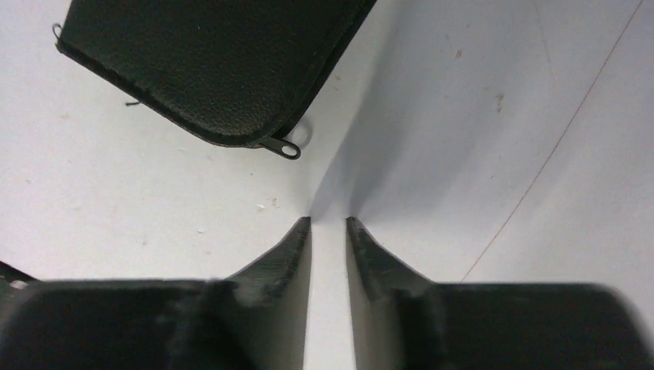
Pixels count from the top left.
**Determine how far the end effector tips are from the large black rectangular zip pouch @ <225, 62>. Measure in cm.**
8.0cm.

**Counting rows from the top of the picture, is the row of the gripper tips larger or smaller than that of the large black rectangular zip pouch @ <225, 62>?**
Larger.

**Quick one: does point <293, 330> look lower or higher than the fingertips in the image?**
Lower.

